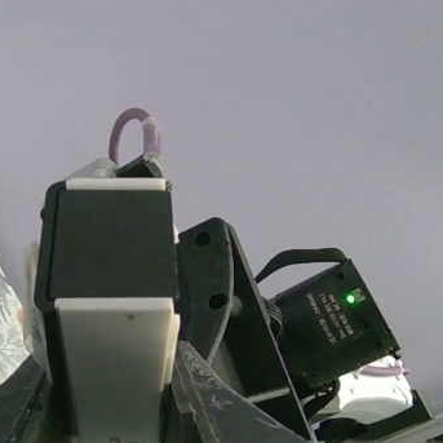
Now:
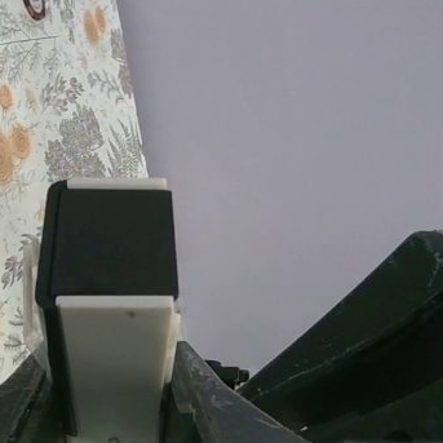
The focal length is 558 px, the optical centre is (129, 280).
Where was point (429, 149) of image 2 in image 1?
[239, 202]
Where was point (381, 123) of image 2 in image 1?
[193, 195]
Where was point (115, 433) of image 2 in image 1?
moved
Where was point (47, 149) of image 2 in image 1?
out of view
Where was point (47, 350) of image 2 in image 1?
on the gripper
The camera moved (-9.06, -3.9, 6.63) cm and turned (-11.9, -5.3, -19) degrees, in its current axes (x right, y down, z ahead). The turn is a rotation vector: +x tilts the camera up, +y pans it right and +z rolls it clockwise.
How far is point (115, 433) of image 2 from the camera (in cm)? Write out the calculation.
Match in image 1: it moved, so can't triangulate
Depth by eye ~ 12.2 cm
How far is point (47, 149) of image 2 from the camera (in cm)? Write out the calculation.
Match in image 1: out of view, so can't triangulate
Depth by eye ~ 52.5 cm
